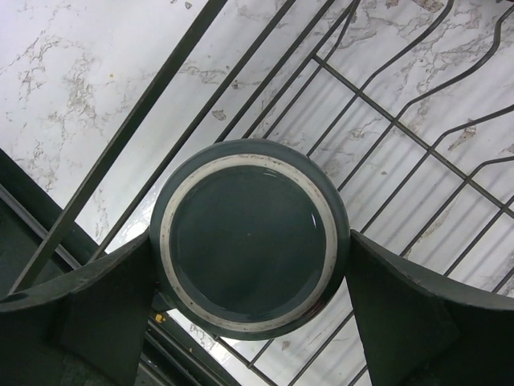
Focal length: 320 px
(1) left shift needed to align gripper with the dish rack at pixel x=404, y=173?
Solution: no
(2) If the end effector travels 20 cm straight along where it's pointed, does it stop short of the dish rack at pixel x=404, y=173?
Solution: no
